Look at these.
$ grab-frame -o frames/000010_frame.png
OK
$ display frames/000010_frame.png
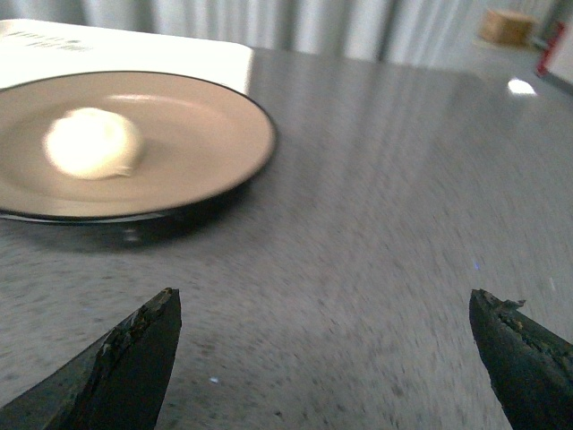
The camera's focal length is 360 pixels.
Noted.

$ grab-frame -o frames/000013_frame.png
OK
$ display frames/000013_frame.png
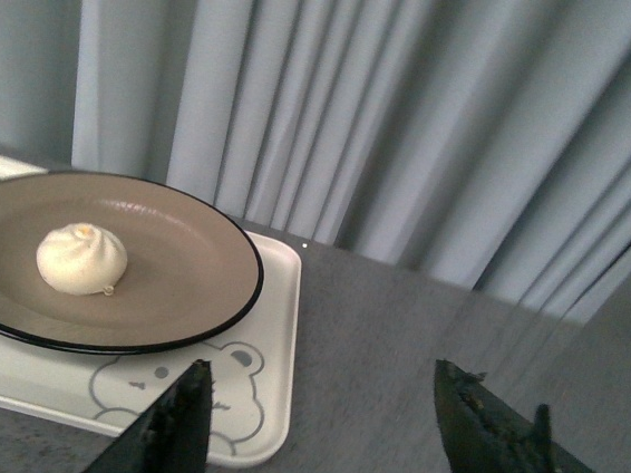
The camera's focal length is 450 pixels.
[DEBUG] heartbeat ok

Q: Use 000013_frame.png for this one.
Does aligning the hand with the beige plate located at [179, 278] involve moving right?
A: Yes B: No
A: B
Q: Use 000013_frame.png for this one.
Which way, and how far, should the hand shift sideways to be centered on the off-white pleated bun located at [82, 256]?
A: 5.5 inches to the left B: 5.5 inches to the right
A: A
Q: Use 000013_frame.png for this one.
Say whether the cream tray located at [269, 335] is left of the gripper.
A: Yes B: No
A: A
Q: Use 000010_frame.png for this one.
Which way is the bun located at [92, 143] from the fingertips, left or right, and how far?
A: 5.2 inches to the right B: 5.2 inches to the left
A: B
